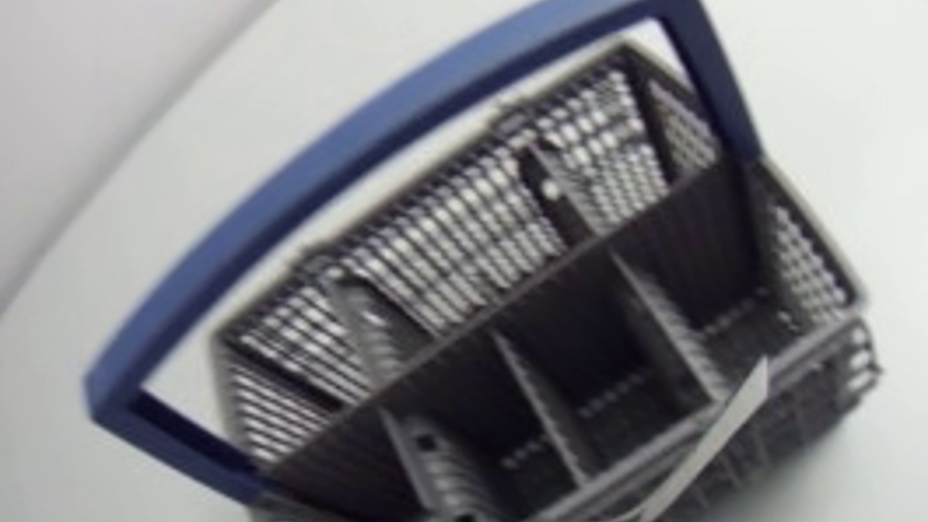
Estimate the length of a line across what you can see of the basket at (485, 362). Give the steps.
True span ≈ 22.2 cm
Edges: (233, 495), (764, 162)
Span in pixels = sqrt((764 - 233)^2 + (495 - 162)^2) = 627 px
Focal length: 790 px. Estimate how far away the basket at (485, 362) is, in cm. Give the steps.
Distance from the camera = focal length * true span / span in pixels = 790 * 22.2 / 627 = 28.0 cm
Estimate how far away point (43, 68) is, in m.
0.521
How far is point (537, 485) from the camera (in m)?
0.362
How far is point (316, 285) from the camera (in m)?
0.319
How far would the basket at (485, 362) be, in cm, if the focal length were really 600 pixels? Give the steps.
Distance from the camera = focal length * true span / span in pixels = 600 * 22.2 / 627 = 21.2 cm
